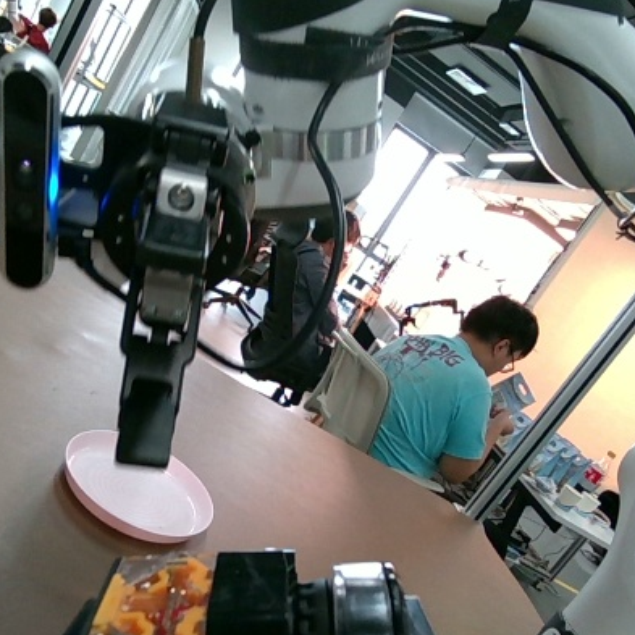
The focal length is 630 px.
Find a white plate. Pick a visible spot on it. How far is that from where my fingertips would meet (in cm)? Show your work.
Where the fingertips would meet: at (256, 623), depth ≈ 16.4 cm
White plate: at (155, 504), depth ≈ 73.8 cm
Ahead = object depth − fingertip depth = 73.8 − 16.4 = 57.4 cm
Right of the fingertips ≈ -15.5 cm
Down from the fingertips ≈ 7.7 cm
Total distance = √(ahead² + right² + down²) = √(57.4² + (-15.5)² + 7.7²) = 60.0 cm
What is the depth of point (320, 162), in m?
0.38
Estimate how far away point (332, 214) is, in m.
0.41
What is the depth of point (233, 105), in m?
0.39
